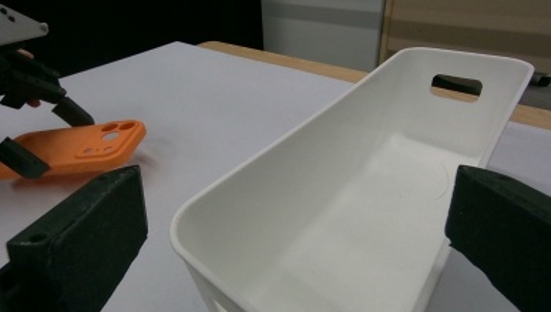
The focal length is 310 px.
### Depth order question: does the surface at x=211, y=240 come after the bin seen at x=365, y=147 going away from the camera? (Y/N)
N

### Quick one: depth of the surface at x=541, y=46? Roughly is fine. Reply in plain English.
It's about 1092 millimeters away.

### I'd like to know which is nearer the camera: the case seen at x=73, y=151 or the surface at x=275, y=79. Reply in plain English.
The case seen at x=73, y=151 is in front.

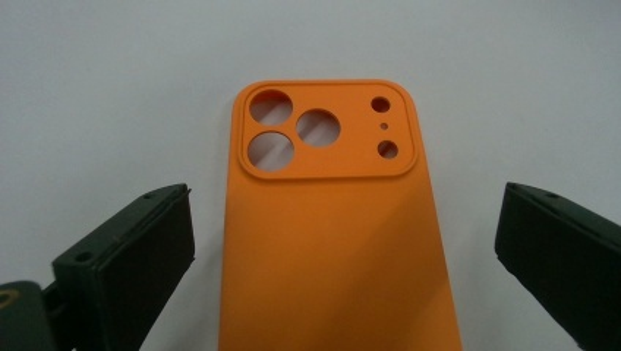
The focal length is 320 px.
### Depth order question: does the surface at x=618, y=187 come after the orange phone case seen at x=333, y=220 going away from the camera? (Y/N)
Y

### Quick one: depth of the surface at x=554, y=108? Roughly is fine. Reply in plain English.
It's about 146 millimeters away.

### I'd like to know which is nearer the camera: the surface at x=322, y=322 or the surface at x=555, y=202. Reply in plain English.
The surface at x=555, y=202 is in front.

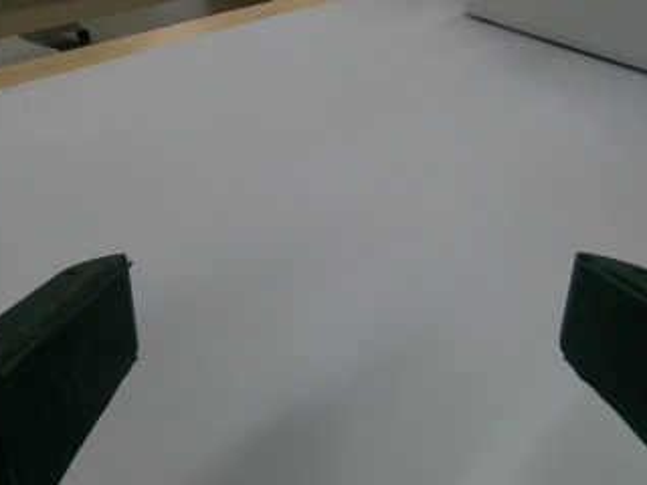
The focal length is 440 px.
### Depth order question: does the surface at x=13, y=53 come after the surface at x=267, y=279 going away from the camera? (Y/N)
Y

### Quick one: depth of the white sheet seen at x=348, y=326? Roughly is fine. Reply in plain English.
It's about 173 millimeters away.

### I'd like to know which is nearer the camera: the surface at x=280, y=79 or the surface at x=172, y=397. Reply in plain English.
The surface at x=172, y=397 is in front.

